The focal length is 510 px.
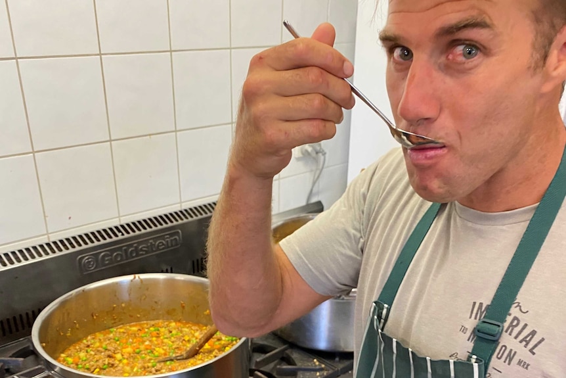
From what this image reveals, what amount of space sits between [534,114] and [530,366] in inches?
12.7

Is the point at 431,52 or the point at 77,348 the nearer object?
the point at 431,52

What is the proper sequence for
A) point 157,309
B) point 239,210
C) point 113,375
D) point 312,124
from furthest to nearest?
point 157,309 → point 113,375 → point 239,210 → point 312,124

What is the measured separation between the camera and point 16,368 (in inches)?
41.1

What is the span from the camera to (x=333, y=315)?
3.72 feet

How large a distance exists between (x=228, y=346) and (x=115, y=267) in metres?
0.34

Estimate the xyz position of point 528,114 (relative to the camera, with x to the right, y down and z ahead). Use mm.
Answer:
(322, -97, 671)

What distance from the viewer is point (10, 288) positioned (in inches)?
43.5

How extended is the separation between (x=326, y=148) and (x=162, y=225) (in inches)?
24.5

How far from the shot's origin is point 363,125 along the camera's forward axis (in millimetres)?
1637

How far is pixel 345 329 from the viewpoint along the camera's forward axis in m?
1.14

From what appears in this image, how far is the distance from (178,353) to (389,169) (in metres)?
0.63

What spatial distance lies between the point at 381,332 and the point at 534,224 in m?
0.27

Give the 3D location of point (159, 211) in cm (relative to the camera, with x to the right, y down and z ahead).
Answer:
(-32, 6, 135)

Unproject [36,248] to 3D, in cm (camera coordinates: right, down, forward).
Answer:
(-56, 14, 116)

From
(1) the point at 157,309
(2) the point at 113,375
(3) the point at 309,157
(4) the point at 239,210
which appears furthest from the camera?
(3) the point at 309,157

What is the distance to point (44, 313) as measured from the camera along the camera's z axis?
3.54 feet

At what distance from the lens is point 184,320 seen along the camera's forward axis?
1.29 metres

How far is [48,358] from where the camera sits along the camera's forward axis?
3.12 feet

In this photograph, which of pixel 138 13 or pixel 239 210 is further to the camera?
pixel 138 13

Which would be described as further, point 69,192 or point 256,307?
point 69,192

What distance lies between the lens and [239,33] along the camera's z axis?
54.4 inches

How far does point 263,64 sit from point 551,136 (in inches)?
16.3
